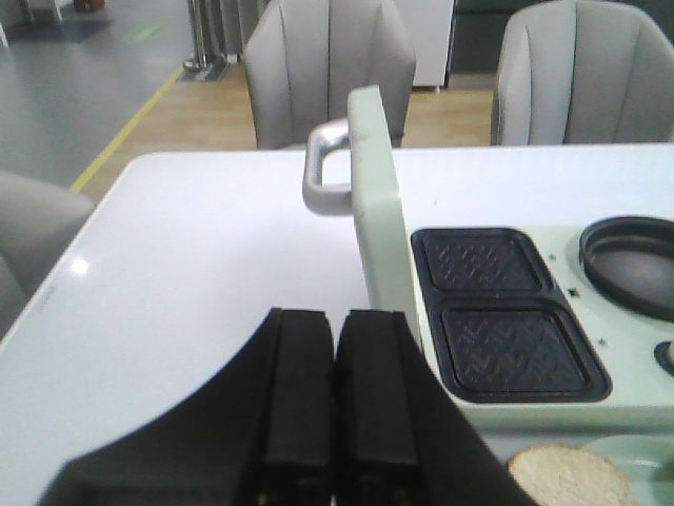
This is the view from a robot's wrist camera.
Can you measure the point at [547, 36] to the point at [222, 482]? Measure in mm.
They're about 1442mm apart.
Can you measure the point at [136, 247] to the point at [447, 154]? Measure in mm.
They're about 535mm apart.
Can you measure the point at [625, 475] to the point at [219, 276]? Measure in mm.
They're about 461mm apart.
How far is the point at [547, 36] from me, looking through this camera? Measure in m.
Looks like 1.299m.
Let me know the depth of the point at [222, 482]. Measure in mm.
The depth is 61mm.
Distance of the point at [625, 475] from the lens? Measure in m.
About 0.420m from the camera.
